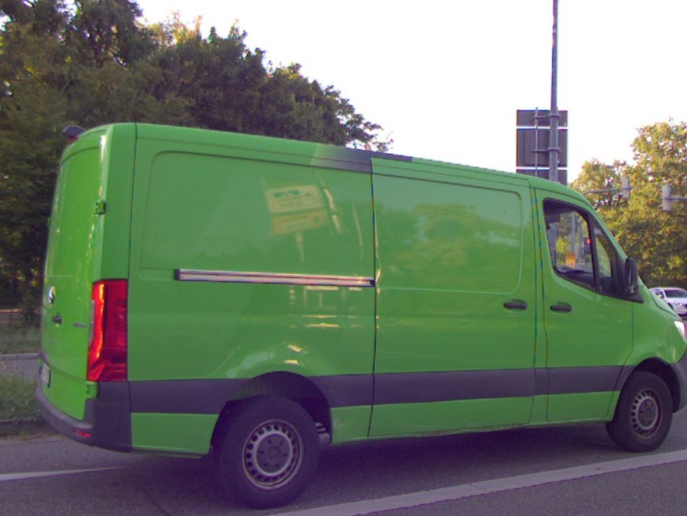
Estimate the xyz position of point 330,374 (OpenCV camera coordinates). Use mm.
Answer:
(-91, 752, 5139)

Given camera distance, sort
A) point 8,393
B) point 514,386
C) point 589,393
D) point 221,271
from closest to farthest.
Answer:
point 221,271 < point 514,386 < point 589,393 < point 8,393

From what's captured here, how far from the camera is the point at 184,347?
4.64 metres

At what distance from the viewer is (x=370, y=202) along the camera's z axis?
5395 mm

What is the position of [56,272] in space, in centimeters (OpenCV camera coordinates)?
(-181, 9, 486)

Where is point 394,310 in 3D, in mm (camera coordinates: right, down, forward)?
(363, 358, 5423)

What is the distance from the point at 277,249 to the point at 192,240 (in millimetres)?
559

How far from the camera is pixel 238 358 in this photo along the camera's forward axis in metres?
4.77

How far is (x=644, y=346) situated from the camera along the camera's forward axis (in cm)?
676

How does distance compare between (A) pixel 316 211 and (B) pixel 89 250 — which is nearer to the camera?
(B) pixel 89 250

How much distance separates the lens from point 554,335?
20.4 ft

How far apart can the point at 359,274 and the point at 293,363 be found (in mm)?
751

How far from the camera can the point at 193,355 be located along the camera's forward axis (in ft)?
15.4

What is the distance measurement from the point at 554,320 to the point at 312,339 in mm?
2244

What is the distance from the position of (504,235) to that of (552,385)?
1284mm

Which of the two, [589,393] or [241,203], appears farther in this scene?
[589,393]

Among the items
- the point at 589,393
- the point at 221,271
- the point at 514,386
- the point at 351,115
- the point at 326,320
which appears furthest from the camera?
the point at 351,115

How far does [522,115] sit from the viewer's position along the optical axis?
32768 millimetres

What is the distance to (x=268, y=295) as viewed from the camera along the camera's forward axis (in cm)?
492

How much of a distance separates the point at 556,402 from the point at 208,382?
3011 millimetres

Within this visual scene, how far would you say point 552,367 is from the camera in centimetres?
619

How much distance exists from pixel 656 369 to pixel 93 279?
523 centimetres

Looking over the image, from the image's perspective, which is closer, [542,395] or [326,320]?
[326,320]
